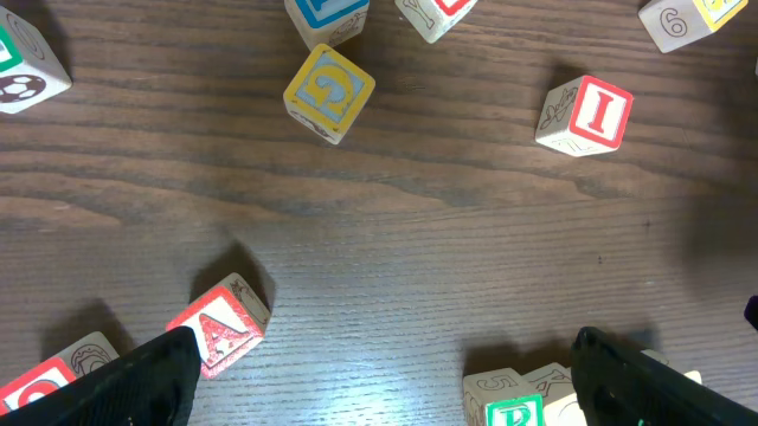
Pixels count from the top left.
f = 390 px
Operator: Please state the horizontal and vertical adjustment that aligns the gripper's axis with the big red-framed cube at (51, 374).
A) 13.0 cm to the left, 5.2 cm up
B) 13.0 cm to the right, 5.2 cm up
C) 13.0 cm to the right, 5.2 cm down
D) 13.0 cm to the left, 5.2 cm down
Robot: D) 13.0 cm to the left, 5.2 cm down
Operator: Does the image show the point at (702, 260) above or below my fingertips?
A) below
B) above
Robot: B) above
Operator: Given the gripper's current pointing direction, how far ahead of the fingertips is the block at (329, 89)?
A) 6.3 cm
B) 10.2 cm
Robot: B) 10.2 cm
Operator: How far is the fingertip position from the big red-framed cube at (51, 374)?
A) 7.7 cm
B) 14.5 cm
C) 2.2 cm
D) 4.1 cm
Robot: B) 14.5 cm
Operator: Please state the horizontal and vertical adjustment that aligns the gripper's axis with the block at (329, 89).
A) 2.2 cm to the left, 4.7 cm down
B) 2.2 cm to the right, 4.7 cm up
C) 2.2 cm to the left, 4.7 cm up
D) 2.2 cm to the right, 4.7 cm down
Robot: C) 2.2 cm to the left, 4.7 cm up
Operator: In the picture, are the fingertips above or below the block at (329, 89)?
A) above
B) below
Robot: B) below
